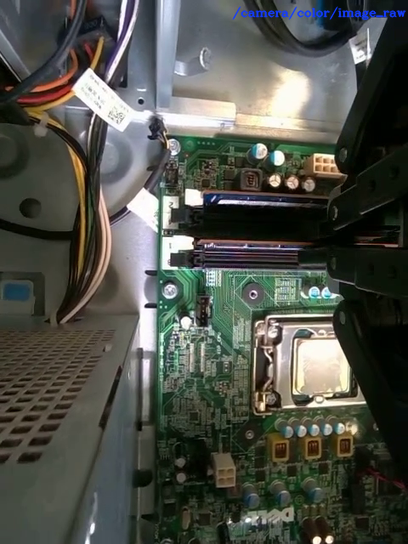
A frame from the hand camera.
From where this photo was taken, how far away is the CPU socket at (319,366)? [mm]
178
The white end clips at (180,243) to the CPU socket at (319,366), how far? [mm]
99
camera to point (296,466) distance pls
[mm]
182
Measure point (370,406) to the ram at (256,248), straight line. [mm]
90
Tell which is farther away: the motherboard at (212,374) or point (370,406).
motherboard at (212,374)
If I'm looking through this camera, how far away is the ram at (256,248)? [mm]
162
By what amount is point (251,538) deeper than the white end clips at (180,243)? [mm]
25
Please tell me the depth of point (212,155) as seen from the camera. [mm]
172
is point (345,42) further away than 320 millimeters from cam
No.
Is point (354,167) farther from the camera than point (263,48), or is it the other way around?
point (263,48)
